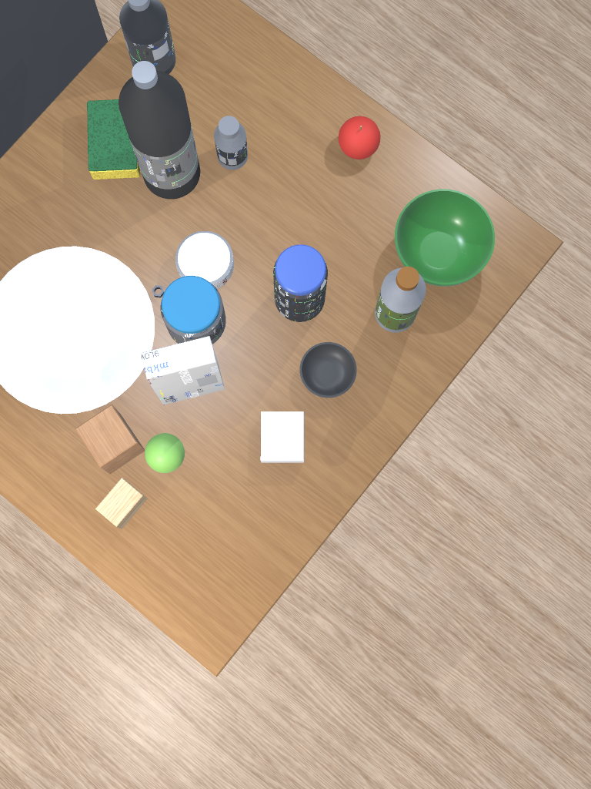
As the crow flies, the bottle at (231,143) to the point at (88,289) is 0.3 m.
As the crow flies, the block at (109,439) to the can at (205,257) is 0.3 m.
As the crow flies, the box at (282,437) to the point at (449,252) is 0.4 m.
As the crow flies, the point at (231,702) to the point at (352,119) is 1.3 m.
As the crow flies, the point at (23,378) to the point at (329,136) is 0.6 m.
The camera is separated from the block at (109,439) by 1.5 m.
